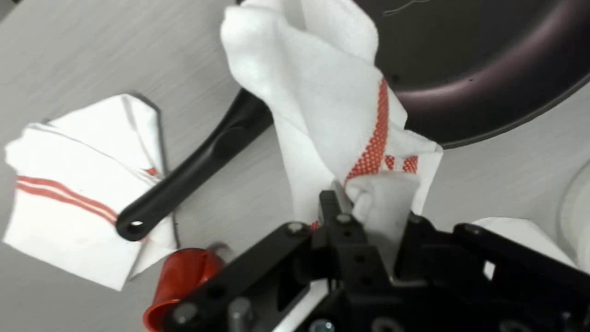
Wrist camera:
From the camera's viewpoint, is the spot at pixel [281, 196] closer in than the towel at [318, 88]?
No.
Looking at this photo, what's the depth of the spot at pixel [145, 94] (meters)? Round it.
0.31 meters.
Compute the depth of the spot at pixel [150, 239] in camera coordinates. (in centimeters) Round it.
40 centimeters.
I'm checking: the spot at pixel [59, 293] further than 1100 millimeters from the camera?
No.
